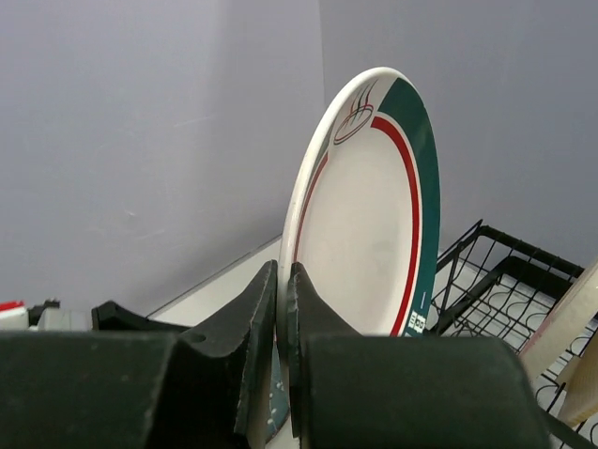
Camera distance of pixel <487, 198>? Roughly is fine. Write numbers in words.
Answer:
Sixty-nine centimetres.
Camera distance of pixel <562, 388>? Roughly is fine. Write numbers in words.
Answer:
Thirty-two centimetres.
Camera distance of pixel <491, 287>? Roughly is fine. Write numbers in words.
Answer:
Seventy-one centimetres.
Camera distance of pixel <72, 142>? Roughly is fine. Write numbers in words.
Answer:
Fifty-six centimetres.
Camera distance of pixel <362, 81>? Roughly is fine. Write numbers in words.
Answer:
Seventeen centimetres.
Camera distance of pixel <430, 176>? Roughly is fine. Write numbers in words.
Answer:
Twenty-six centimetres.
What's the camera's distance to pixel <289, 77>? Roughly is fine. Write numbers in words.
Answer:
Seventy-eight centimetres.
